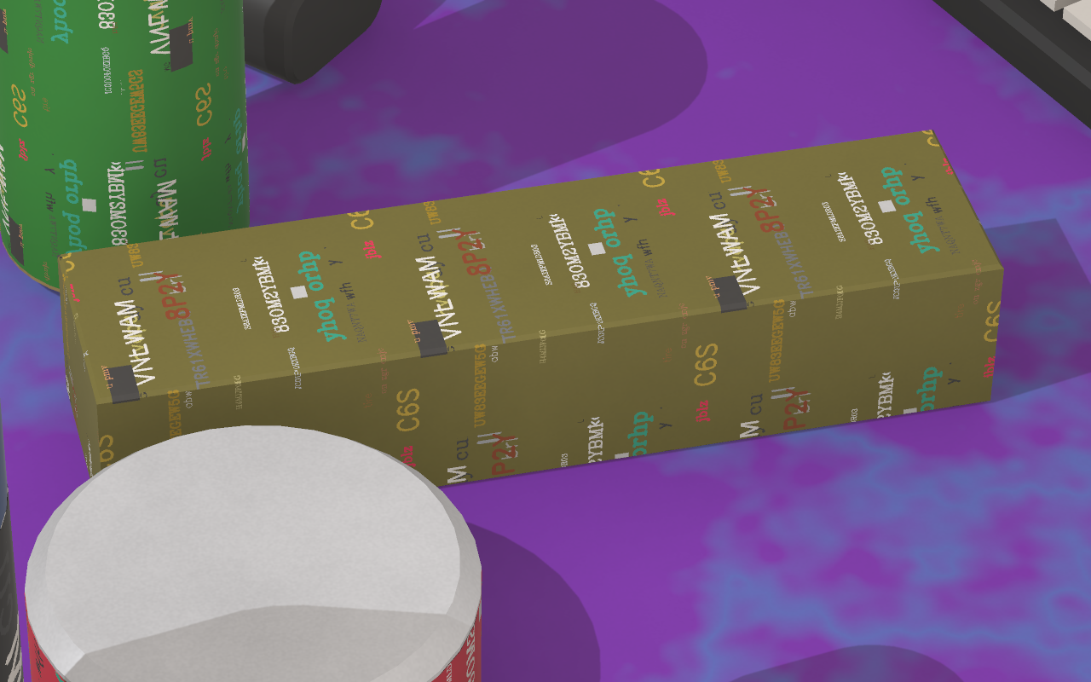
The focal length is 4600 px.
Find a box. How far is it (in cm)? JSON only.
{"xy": [554, 315], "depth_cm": 90.6}
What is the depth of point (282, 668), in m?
0.832
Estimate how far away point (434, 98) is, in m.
1.020
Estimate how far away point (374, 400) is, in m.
0.902
